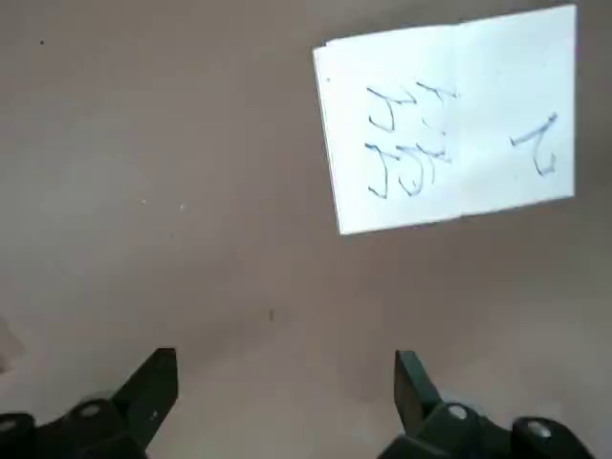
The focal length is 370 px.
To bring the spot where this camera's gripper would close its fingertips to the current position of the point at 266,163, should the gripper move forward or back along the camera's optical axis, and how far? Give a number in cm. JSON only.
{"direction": "forward", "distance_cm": 27.3}

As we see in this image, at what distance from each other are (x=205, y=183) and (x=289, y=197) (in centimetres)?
10.0

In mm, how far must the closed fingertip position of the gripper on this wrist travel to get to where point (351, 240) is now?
305

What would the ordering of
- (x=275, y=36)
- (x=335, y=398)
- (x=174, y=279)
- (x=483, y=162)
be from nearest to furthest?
(x=275, y=36)
(x=483, y=162)
(x=174, y=279)
(x=335, y=398)

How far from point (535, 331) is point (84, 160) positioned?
60.1 cm

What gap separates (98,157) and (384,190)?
33.3 centimetres

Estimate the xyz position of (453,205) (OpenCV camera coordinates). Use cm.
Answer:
(17.3, -3.5, 43.7)

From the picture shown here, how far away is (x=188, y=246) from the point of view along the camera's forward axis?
1.484 ft

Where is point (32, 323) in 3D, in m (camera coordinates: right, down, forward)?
(-0.356, 0.115, 0.477)

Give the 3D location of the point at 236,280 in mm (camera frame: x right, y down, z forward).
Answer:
(-88, 57, 464)

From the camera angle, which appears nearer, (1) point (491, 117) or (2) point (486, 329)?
(1) point (491, 117)

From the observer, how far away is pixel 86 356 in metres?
0.489

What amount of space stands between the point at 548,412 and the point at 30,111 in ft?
2.506

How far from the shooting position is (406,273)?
463mm

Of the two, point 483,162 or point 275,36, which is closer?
point 275,36

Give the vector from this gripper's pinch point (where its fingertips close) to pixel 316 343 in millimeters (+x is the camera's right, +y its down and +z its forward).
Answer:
(21, 92, 330)

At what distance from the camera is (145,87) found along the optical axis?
0.407m

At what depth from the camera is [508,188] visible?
43.4 cm

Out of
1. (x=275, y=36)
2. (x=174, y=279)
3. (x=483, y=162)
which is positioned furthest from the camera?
(x=174, y=279)

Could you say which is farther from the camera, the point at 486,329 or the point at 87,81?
the point at 486,329

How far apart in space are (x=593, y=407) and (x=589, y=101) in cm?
41.3

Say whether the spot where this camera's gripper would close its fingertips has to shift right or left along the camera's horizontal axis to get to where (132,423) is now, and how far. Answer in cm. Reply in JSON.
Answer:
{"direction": "left", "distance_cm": 4.3}

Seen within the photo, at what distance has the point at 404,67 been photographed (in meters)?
0.397

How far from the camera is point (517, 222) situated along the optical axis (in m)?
0.447

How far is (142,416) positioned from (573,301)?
53.5 centimetres

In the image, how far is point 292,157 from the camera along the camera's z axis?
16.84 inches

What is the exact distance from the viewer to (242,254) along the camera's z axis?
456 millimetres
